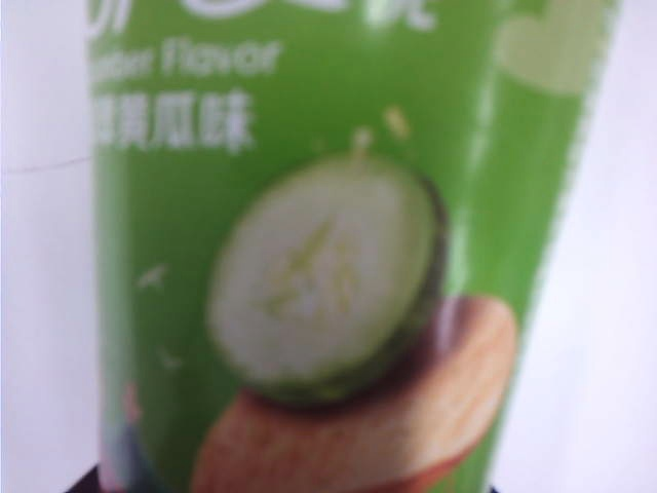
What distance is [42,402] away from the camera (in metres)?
0.121

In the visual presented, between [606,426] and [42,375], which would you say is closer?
[42,375]

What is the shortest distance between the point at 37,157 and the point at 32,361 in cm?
5.1

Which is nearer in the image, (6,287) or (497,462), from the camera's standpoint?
(6,287)

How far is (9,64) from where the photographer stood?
0.099 metres

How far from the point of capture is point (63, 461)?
127 millimetres

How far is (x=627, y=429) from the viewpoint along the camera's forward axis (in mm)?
144

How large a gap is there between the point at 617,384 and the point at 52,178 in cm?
16.1

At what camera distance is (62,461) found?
0.127 m

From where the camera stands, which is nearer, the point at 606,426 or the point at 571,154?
the point at 571,154

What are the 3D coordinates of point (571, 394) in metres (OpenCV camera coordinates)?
(0.069, 0.043, 0.138)

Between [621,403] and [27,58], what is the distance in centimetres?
18.0

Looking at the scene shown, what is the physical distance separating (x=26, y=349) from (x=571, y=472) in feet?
0.527

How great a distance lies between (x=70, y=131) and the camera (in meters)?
0.104

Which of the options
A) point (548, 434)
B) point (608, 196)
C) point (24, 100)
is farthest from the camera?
point (548, 434)

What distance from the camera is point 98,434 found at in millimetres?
125

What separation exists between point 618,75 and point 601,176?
0.024 meters

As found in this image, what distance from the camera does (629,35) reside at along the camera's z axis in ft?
0.362

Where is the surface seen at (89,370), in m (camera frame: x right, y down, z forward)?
(-0.063, 0.031, 0.120)

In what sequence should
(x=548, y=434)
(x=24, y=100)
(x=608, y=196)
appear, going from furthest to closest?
(x=548, y=434) → (x=608, y=196) → (x=24, y=100)

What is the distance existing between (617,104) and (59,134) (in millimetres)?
131

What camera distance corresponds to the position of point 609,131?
11.6cm

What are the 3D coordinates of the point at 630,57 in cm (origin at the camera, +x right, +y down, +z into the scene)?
(7.0, -4.6, 11.2)
